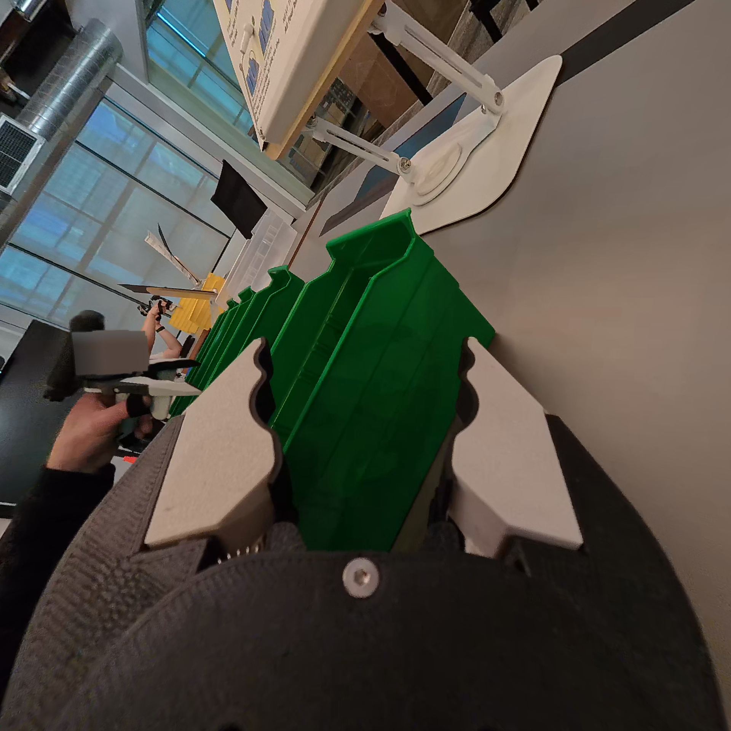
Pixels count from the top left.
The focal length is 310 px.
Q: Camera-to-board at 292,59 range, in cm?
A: Roughly 24 cm.
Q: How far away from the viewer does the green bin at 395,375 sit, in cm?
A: Roughly 16 cm.
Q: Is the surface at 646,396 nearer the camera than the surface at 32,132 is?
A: Yep.
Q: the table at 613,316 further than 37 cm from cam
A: Nope.
